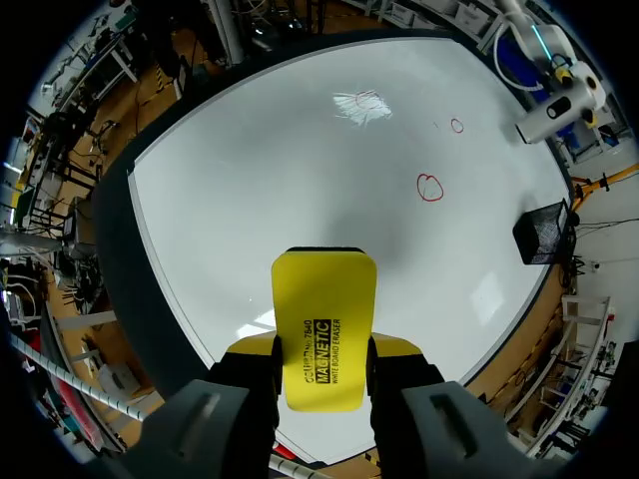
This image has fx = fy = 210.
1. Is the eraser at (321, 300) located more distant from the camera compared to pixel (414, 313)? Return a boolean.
false
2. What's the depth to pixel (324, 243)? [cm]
around 22.4 centimetres
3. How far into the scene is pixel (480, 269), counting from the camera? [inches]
around 9.0 inches
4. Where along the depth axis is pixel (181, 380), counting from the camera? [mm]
around 199 millimetres
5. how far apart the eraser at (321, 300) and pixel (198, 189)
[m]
around 0.228 metres
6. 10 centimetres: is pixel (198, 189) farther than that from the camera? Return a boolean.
true
